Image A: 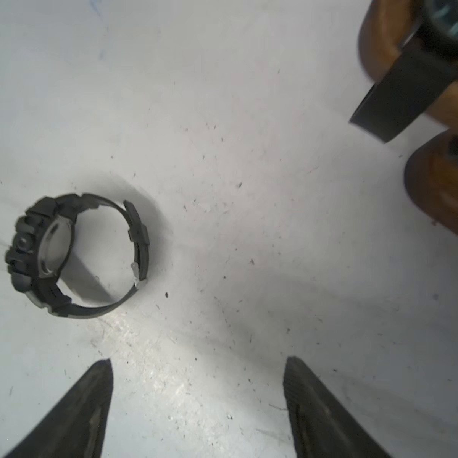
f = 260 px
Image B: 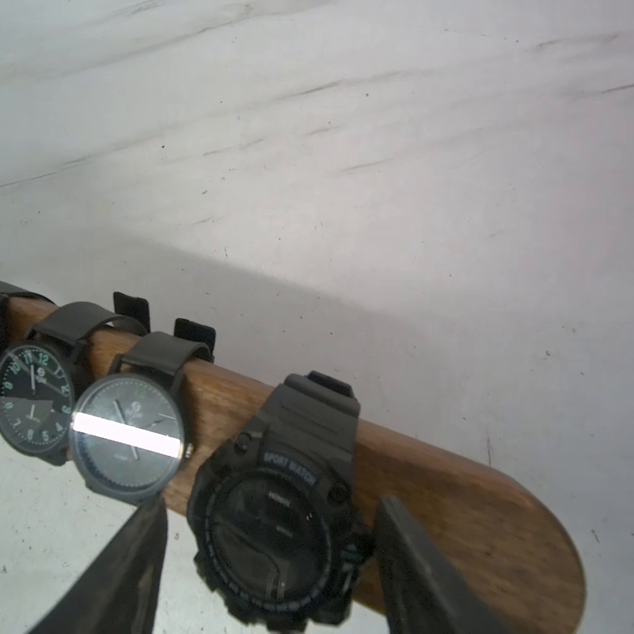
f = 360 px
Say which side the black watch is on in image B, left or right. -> Left
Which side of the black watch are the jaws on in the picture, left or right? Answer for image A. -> Right
